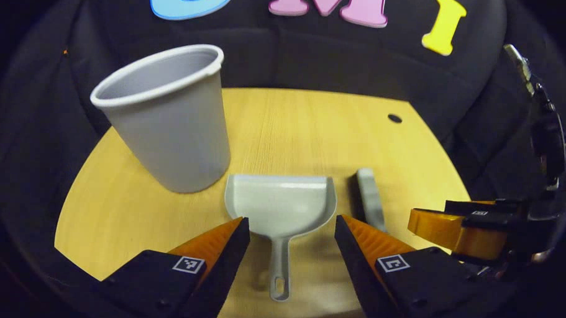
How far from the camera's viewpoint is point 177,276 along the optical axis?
62mm

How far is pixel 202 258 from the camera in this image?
0.086 meters

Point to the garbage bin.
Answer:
[171, 116]

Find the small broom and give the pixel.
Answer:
(368, 204)

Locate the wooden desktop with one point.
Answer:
[288,123]

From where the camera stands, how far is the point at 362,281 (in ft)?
0.263

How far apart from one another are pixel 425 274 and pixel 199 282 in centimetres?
9.6

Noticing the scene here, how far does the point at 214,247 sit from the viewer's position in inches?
3.95

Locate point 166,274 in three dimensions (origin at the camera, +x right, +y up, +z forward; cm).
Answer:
(-5.1, -5.8, 6.2)

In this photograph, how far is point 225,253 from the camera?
0.335 ft

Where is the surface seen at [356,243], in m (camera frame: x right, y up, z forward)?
(0.044, -0.058, 0.103)

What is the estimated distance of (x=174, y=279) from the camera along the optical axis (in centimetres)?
5.9

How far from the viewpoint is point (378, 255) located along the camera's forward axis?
8.5 centimetres

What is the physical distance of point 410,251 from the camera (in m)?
0.081
